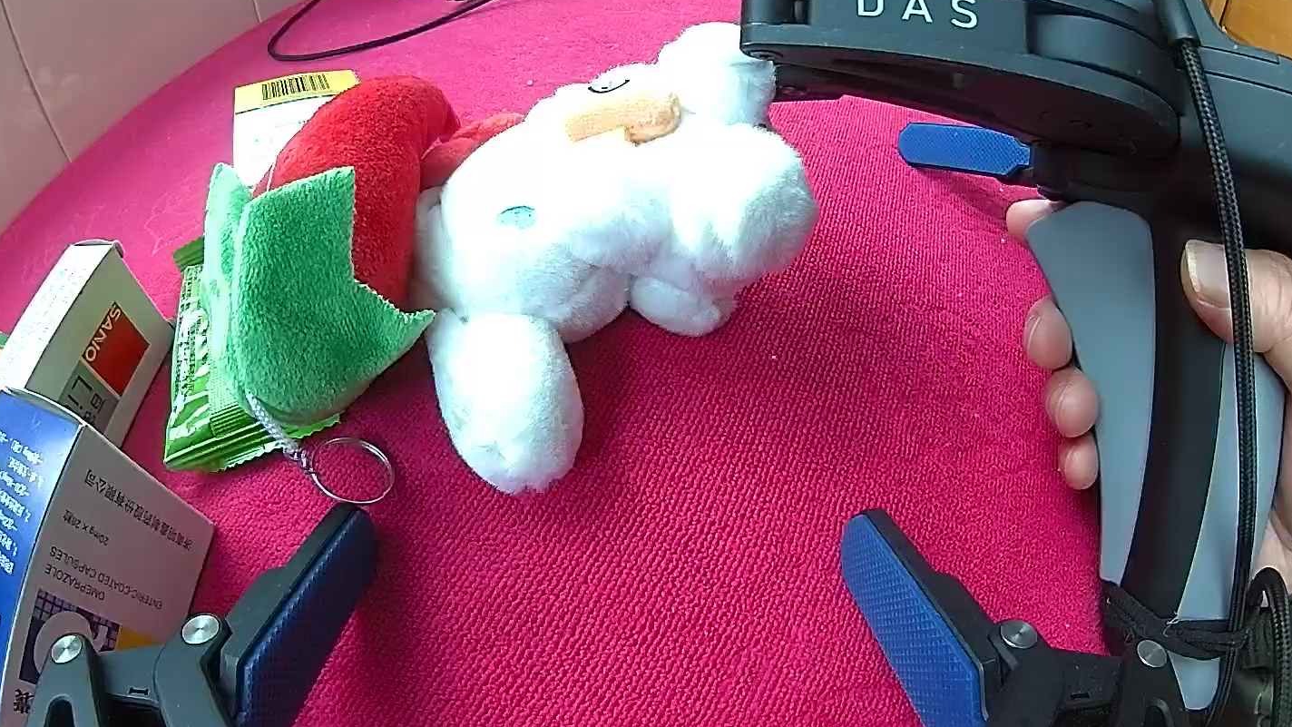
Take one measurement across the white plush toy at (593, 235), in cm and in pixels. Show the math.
Actual size ≈ 6.3 cm
Opposite edges: (504, 131), (678, 333)
Size in the image = √((678 - 504)² + (333 - 131)²) = 267 px
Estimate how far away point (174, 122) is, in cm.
24.0
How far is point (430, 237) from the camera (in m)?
0.116
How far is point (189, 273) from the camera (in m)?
0.146
